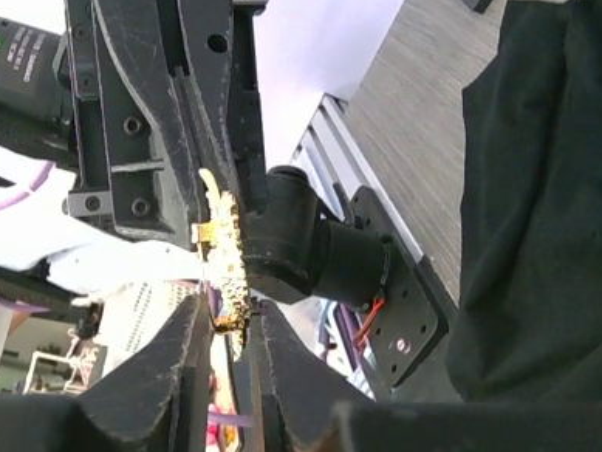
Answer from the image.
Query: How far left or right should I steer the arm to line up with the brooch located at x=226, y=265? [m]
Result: 0.001 to the left
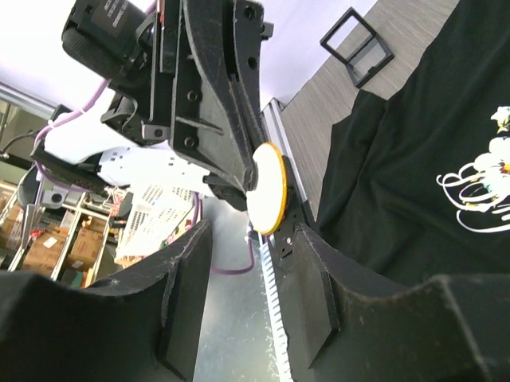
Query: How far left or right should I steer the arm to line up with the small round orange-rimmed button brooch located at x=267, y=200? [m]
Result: 0.008 to the right
